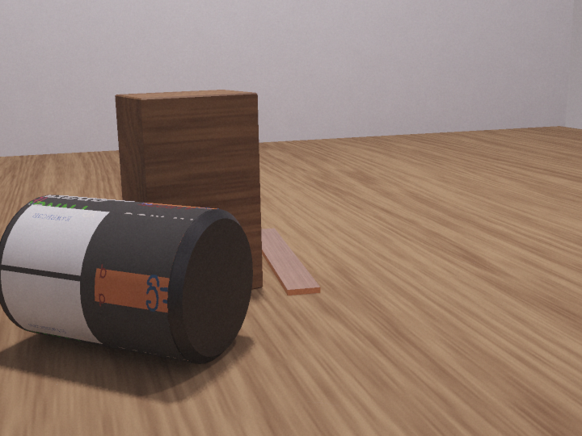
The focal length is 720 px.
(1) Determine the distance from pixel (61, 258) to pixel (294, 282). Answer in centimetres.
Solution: 16.1
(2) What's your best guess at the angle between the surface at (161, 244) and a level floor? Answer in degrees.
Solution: 44
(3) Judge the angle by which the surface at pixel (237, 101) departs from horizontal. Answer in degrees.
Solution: 90
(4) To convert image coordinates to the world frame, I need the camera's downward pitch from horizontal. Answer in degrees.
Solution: 13
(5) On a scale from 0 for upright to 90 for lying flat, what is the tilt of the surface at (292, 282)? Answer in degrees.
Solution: 90
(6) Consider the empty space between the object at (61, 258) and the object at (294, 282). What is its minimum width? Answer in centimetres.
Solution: 6.5
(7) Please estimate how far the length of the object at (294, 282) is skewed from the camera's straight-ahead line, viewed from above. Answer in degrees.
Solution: 11
